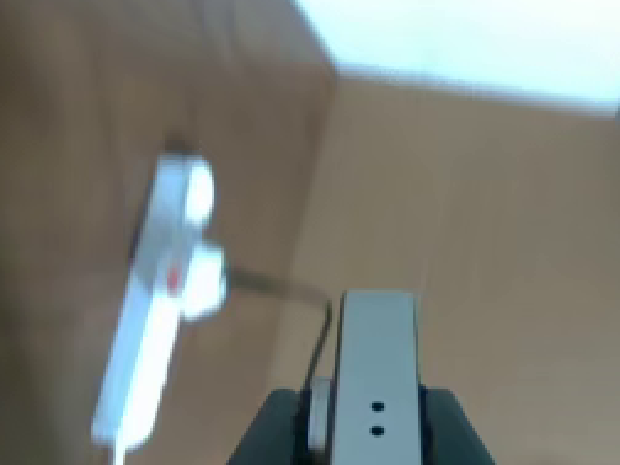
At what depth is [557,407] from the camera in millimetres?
903

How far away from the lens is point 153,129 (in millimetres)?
575

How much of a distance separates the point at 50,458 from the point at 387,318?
499mm

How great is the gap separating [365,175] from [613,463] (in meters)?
0.434

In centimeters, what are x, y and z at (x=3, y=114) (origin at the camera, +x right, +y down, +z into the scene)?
(-15.5, -6.1, 41.2)

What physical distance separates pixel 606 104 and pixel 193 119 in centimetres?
53.2

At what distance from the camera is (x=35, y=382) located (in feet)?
1.654

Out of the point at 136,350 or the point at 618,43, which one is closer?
the point at 136,350

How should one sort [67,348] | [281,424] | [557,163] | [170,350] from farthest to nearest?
[557,163], [170,350], [67,348], [281,424]

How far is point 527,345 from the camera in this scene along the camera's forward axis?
92.0 cm

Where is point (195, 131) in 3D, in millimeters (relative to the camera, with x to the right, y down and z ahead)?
(-91, -82, 648)

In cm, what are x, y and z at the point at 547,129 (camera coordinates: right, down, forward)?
(28.8, -12.6, 94.7)

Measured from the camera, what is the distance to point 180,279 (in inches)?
22.42

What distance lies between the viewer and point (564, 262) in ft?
3.023

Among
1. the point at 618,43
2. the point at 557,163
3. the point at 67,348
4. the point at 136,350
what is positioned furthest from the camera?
the point at 557,163

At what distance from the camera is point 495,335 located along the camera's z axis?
0.932m

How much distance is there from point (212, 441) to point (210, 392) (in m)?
0.069

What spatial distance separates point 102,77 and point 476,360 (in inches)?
23.45

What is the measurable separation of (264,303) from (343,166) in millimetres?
208

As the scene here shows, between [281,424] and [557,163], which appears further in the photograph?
[557,163]

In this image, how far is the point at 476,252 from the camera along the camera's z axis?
951 millimetres

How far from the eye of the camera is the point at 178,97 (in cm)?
60.3

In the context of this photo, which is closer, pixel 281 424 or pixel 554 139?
pixel 281 424
